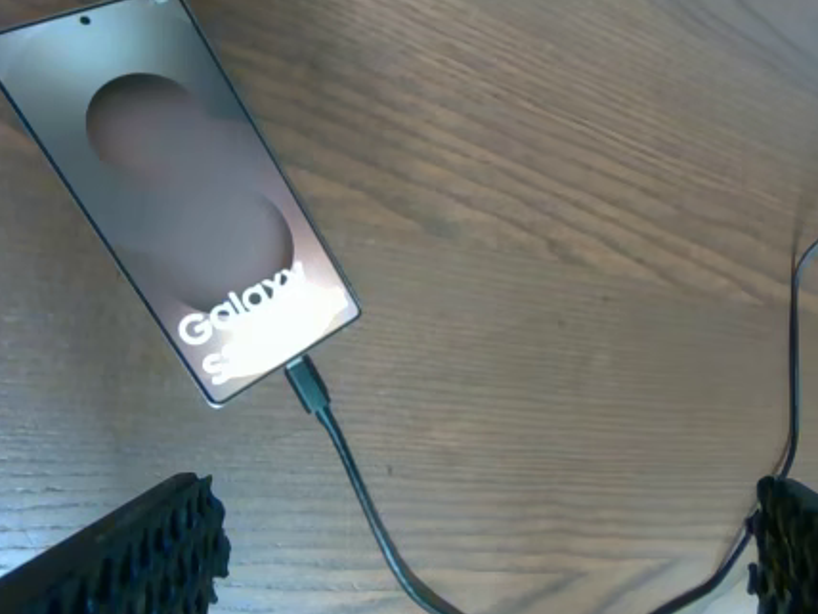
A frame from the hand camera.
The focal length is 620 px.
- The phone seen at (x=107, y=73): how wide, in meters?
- Maybe 0.075 m.
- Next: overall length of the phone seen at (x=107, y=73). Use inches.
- 6.3 in.
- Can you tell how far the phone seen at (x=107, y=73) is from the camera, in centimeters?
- 24.3 cm, roughly.
